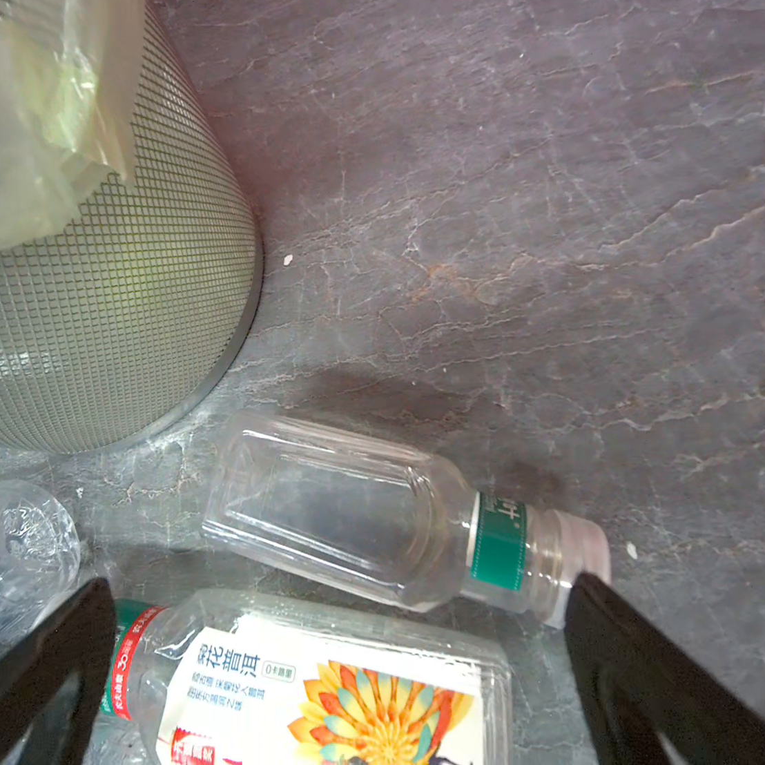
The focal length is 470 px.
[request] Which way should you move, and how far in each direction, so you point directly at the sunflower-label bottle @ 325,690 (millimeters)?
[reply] 2 to the left, 90 down
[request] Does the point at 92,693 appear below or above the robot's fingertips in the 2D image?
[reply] below
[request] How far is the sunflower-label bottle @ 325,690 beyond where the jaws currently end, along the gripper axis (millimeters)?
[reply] 33
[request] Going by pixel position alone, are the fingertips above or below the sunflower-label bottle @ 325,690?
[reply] above
